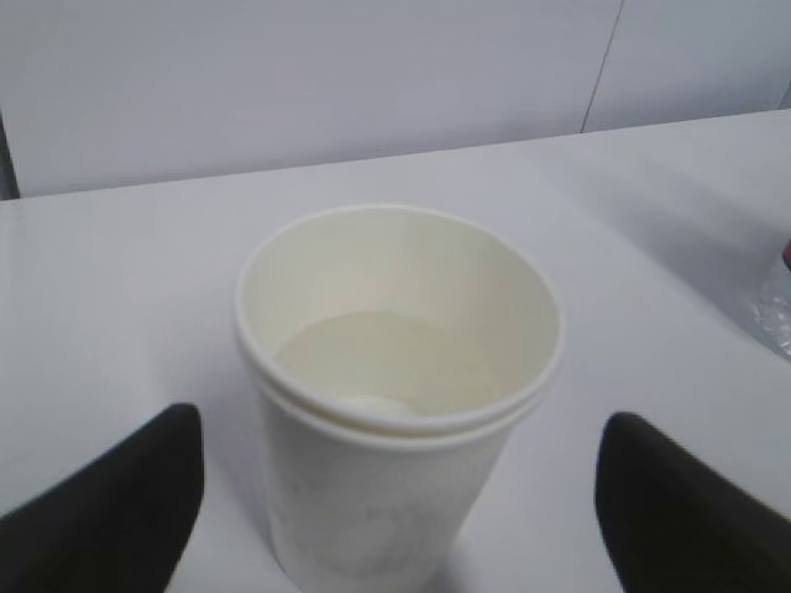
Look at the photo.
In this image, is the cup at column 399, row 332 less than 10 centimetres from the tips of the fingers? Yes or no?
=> yes
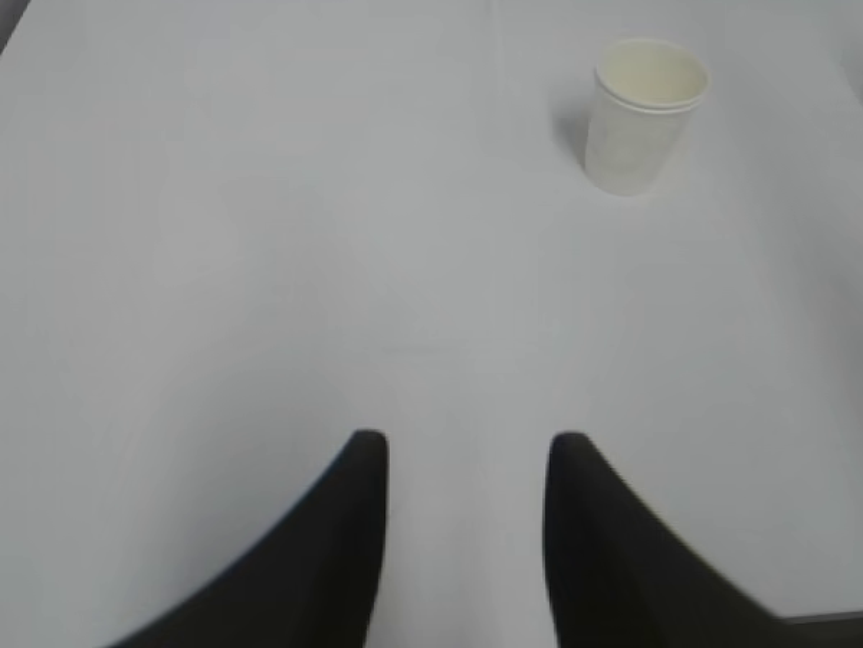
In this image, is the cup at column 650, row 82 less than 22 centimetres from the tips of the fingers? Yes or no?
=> no
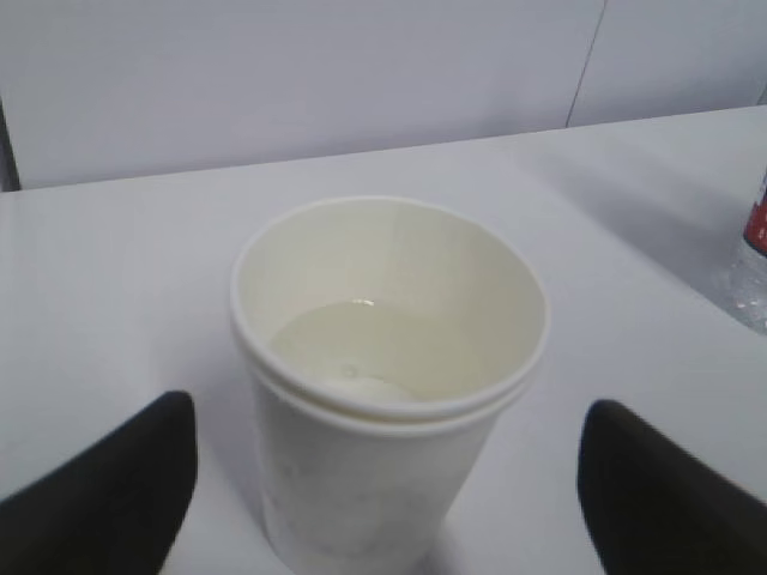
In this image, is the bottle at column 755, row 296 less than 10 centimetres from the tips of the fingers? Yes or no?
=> no
